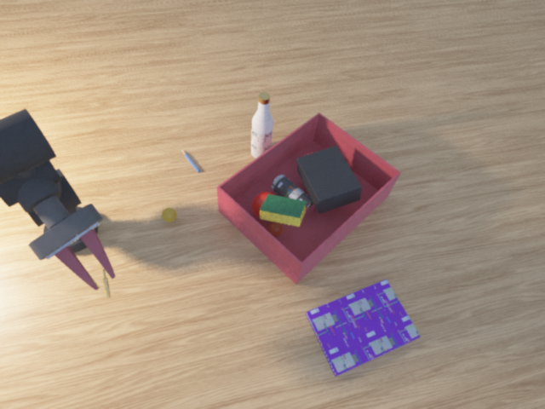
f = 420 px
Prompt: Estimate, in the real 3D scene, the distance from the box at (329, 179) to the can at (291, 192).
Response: 11.2cm

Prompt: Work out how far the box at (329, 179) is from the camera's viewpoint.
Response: 111.1cm

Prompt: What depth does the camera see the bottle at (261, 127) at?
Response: 116.1cm

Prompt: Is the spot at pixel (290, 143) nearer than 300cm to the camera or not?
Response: yes

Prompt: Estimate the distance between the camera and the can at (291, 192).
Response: 115.6cm

